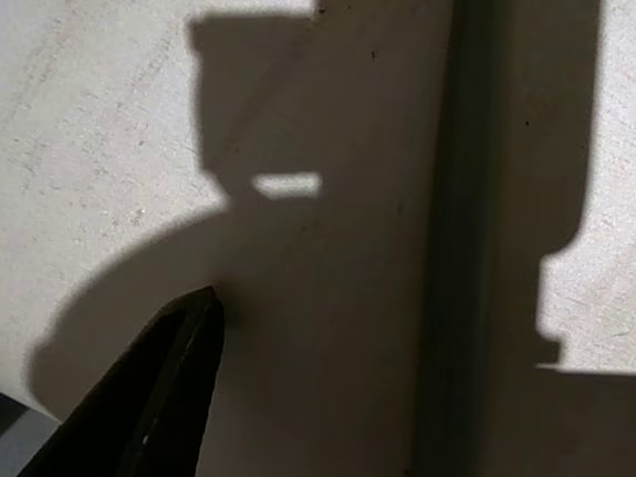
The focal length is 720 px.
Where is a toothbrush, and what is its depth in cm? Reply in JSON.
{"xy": [452, 276], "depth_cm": 12.1}
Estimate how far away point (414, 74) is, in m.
0.11
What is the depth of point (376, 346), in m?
0.13
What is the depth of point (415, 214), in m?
0.12
